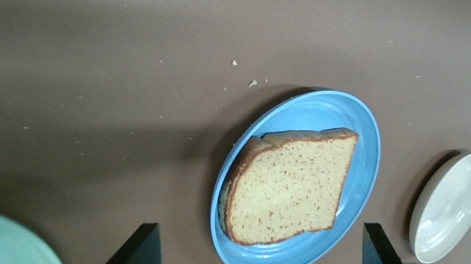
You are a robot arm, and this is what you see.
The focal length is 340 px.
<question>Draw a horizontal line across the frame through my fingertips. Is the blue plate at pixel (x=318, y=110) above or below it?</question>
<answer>Above</answer>
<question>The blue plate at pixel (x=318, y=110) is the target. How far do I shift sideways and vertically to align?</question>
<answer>Right: 4.3 cm, up: 3.7 cm</answer>
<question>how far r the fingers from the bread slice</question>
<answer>16.2 cm</answer>
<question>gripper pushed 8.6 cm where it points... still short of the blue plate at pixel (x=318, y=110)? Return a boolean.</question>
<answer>True</answer>
